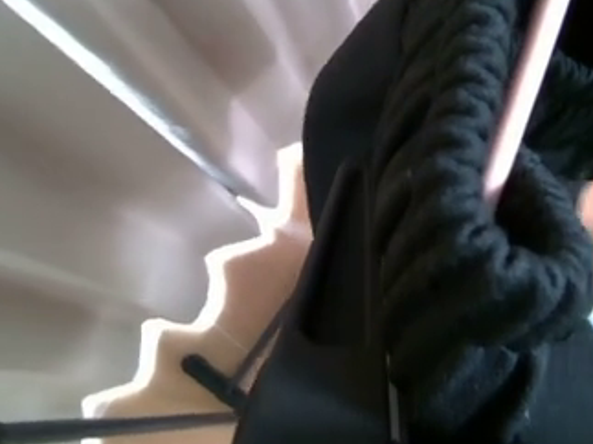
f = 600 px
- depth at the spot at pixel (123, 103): 82.5 centimetres
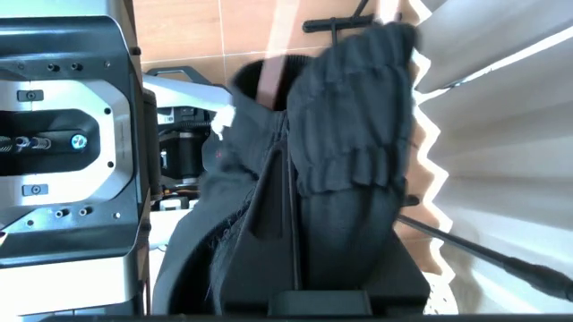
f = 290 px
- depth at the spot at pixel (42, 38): 33.9 centimetres
